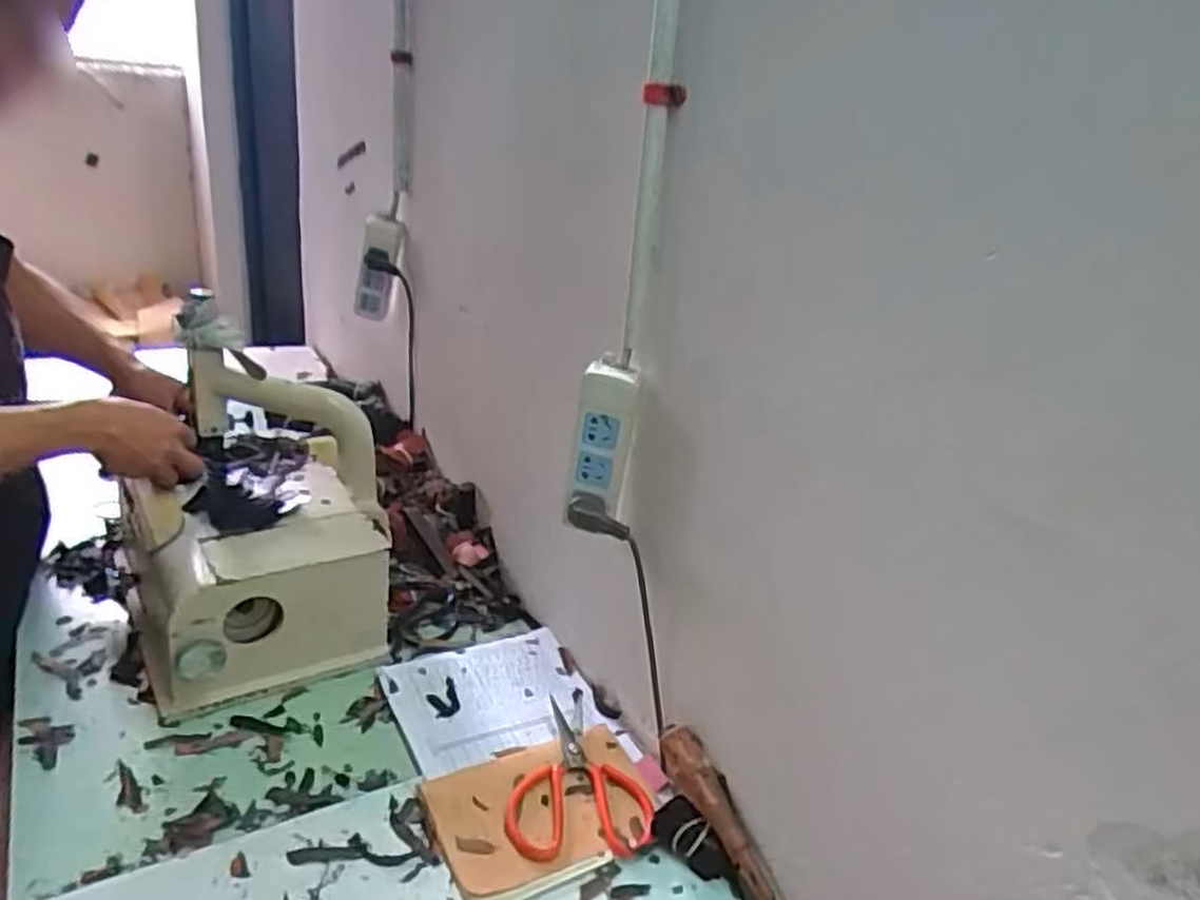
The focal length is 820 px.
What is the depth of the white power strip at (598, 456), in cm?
79.6
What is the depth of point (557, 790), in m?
0.808
